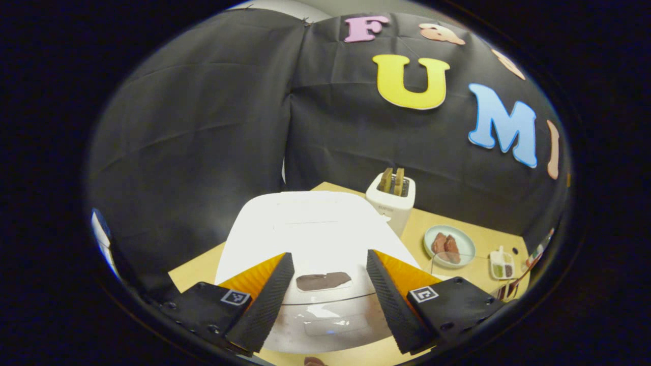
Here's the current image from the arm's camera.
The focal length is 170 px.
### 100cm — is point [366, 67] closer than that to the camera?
yes

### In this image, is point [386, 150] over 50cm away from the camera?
yes

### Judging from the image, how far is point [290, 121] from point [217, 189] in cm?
61.3cm

